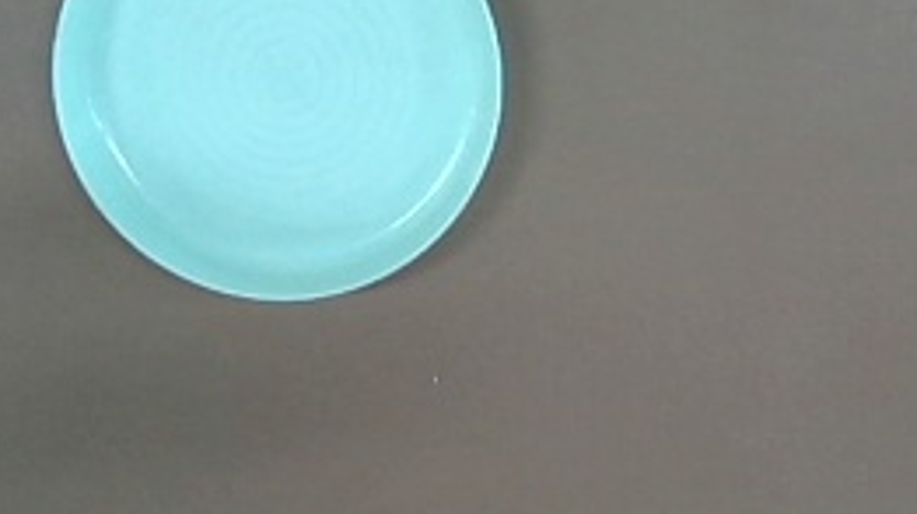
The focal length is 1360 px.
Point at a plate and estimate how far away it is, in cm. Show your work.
Position in the image: (278, 43)
Edges: (54, 76), (502, 76)
Span in the image = 502 - 54 = 448 px
True span ≈ 18.6 cm
Distance = focal length * true span / span in the image = 1360 * 18.6 / 448 = 56.5 cm
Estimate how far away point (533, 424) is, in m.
0.590
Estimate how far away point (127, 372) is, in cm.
58.8
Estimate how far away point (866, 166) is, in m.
0.575
